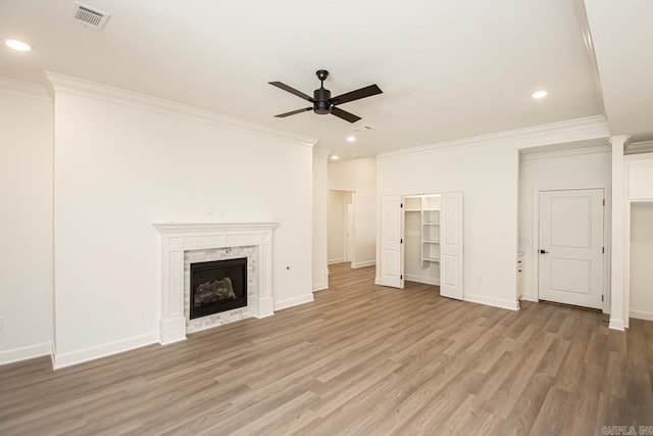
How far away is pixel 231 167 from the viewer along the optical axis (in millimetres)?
4633

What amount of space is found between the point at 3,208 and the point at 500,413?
522 centimetres

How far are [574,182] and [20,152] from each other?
789cm

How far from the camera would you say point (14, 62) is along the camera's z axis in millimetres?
2945

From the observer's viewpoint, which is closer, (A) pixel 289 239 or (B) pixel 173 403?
(B) pixel 173 403

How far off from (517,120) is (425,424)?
434cm

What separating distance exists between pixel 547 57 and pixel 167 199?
174 inches

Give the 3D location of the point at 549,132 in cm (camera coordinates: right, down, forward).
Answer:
(351, -135, 482)

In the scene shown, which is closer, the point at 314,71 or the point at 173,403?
the point at 173,403

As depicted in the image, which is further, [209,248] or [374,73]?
[209,248]

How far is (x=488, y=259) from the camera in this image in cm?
554

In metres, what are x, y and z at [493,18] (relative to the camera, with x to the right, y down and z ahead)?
(1.23, -1.47, 2.26)

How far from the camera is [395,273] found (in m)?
6.83

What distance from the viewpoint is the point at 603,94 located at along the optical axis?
113 inches

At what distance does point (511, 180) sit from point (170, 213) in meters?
5.39

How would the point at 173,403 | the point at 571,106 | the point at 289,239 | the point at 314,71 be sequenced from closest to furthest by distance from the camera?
the point at 173,403 < the point at 314,71 < the point at 571,106 < the point at 289,239

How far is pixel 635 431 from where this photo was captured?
7.41 ft

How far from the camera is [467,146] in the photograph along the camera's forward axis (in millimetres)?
5746

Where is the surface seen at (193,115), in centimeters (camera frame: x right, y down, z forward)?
(-181, -139, 417)

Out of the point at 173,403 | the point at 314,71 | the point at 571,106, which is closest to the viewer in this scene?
the point at 173,403

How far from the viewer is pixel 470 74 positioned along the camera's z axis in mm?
3115

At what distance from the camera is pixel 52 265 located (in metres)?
3.55

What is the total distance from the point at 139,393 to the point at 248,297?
2107 mm
